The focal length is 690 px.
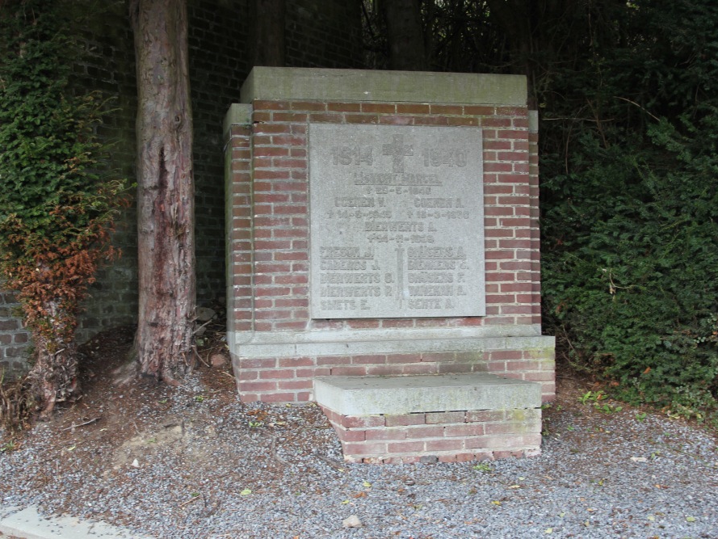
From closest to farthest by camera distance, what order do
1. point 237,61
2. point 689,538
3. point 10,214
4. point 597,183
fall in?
point 689,538, point 10,214, point 597,183, point 237,61

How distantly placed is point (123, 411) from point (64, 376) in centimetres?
56

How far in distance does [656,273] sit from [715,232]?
543 mm

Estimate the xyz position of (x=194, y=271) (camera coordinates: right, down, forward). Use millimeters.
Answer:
(-1367, 14, 5676)

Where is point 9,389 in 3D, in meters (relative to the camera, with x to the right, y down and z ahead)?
(-2.70, 0.93, 5.26)

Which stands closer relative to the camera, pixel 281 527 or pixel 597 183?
pixel 281 527

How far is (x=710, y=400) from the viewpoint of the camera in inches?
209

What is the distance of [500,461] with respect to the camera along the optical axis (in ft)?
15.2

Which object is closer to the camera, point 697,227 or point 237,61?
point 697,227

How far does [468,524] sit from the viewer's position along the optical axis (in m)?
3.71

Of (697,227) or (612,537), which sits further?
(697,227)

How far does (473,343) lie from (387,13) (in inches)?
207

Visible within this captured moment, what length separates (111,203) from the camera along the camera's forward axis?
5.52 meters

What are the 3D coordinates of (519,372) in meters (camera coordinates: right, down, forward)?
(1.31, 0.84, 5.62)

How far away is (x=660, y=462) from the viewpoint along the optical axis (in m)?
4.66

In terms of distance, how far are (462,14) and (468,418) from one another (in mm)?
7273

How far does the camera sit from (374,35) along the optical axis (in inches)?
444

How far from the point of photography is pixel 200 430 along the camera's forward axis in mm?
4863

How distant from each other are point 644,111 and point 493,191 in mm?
1798

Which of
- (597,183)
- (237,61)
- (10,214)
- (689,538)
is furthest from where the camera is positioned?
(237,61)

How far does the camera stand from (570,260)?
6272mm

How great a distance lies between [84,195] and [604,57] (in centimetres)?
517

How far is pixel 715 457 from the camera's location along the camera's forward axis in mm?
4778
